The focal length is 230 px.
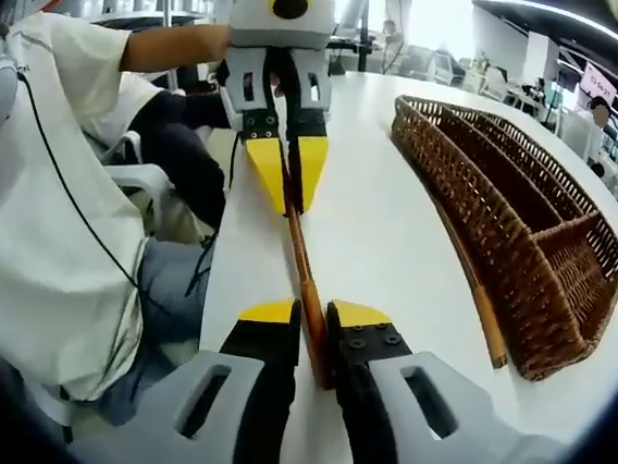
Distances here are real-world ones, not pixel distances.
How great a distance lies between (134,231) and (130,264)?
6.6 cm

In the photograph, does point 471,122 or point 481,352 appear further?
point 471,122

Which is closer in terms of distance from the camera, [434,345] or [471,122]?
[434,345]

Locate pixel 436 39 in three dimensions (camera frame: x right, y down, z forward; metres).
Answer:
(1.941, -2.769, 2.127)

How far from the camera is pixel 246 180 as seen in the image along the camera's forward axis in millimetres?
209

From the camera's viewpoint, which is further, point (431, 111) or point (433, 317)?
point (431, 111)

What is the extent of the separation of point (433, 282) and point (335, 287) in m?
0.068

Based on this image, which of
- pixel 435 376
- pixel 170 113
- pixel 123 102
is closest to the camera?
pixel 435 376

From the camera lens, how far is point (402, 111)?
0.794ft

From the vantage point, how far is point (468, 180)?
0.149 metres

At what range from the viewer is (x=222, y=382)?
0.186 ft

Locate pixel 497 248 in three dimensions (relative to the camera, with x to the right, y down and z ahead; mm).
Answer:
(129, 17, 120)

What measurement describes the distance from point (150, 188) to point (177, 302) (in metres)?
0.245

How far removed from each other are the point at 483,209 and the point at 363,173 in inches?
4.83

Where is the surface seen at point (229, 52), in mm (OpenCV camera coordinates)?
(-59, -127, 122)

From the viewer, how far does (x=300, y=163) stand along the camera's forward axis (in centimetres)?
13.5

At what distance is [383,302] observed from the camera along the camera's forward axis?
0.132 m

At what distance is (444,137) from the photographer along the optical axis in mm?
172

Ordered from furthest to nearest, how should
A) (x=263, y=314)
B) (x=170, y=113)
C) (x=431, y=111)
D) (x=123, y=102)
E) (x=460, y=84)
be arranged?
(x=460, y=84)
(x=170, y=113)
(x=123, y=102)
(x=431, y=111)
(x=263, y=314)

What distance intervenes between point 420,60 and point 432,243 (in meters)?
3.230

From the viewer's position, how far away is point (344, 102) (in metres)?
0.379

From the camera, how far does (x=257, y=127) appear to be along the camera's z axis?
0.422 ft

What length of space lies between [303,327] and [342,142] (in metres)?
0.222
